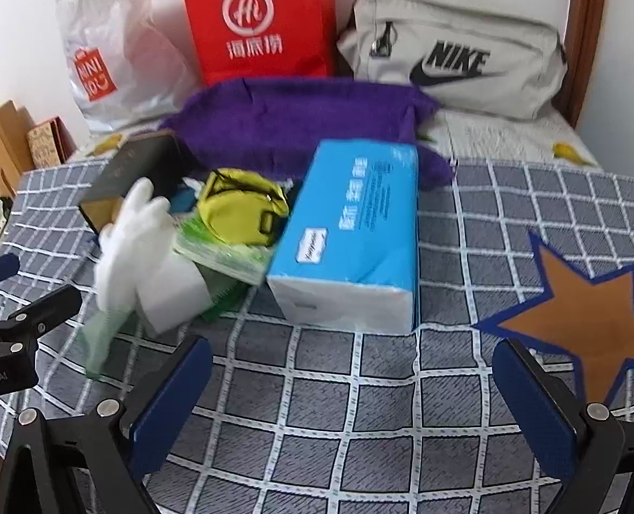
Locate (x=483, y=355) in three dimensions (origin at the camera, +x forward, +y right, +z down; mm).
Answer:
(195, 110, 68)

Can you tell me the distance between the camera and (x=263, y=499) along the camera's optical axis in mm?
152

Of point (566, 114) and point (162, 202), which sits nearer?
point (162, 202)

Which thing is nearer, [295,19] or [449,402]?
[449,402]

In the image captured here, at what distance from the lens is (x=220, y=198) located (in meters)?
0.236

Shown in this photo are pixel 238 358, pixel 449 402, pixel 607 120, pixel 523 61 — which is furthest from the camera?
pixel 607 120

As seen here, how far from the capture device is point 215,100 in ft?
1.571

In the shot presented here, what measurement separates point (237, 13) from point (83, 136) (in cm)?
62.3

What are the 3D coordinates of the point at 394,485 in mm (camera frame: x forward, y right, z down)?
(145, 38, 124)

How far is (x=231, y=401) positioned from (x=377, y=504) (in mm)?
114

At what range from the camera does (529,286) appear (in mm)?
227

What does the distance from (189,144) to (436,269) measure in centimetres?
30.1

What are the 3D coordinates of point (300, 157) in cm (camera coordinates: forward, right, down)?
(32.4, -1.7, -10.0)

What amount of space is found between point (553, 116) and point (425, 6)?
11.19 inches

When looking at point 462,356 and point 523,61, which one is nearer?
point 462,356

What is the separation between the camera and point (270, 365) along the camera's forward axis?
8.52 inches

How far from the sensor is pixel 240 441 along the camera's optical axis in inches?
7.31

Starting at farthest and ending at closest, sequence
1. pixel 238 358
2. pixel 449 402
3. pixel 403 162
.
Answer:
pixel 403 162
pixel 238 358
pixel 449 402

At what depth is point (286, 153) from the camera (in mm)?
326

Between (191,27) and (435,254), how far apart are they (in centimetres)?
52.3

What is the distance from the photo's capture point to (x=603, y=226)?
0.251 meters

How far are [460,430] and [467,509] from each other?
0.053 meters

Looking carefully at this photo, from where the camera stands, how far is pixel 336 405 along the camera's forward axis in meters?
0.195
